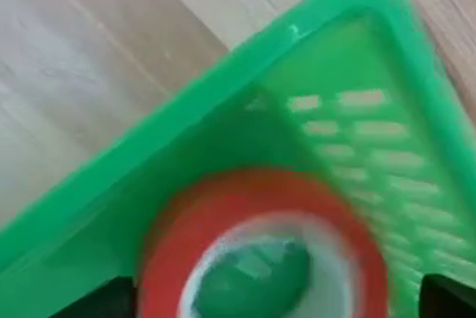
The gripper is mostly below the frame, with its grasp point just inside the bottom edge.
- The red tape roll @ x=263, y=296 — how far ahead of the fingertips along the approach axis?
- About 25 millimeters.
- distance left right from fingers to the red tape roll @ x=263, y=296?
- Left 6 millimeters.
